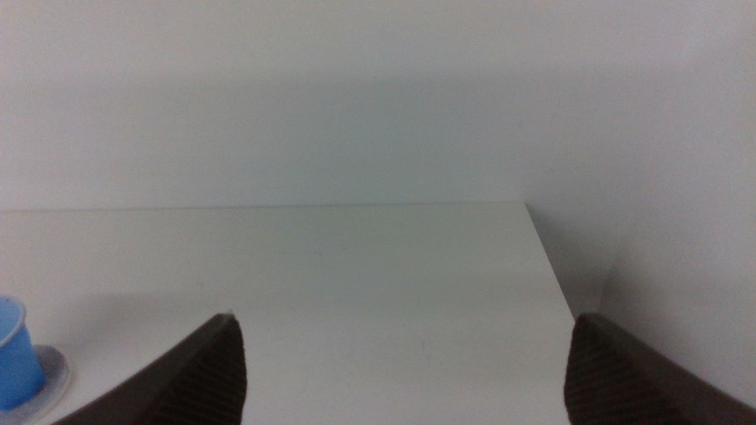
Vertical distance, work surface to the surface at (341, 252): 0.0 centimeters
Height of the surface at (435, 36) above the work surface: 21.4 centimeters
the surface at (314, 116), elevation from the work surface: 12.5 centimeters
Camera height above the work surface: 38.6 centimeters
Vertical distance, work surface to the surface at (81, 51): 20.8 centimeters
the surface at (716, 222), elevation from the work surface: 5.9 centimeters
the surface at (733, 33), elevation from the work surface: 22.8 centimeters
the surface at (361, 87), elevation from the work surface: 16.0 centimeters
